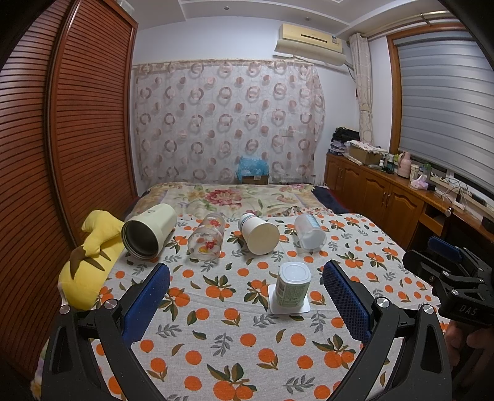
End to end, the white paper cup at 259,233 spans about 9.2 centimetres.
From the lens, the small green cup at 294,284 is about 23.1 centimetres away.
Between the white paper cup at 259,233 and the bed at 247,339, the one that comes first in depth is the bed.
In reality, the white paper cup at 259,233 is 6.3 centimetres wide.
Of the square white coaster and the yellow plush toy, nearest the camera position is the square white coaster.
